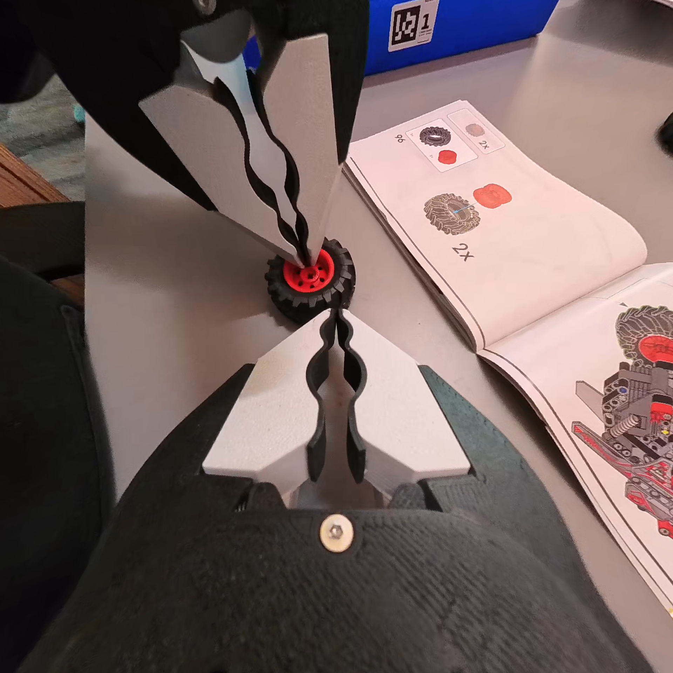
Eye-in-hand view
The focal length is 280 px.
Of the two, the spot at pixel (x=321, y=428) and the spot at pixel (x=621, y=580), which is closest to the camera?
spot at pixel (x=321, y=428)
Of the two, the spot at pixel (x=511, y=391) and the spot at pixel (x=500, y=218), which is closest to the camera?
spot at pixel (x=511, y=391)
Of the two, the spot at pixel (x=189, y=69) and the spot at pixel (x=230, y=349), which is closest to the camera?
spot at pixel (x=189, y=69)
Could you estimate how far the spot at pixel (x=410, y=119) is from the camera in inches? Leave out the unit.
9.7
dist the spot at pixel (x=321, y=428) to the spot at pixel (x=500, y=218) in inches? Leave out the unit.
7.9
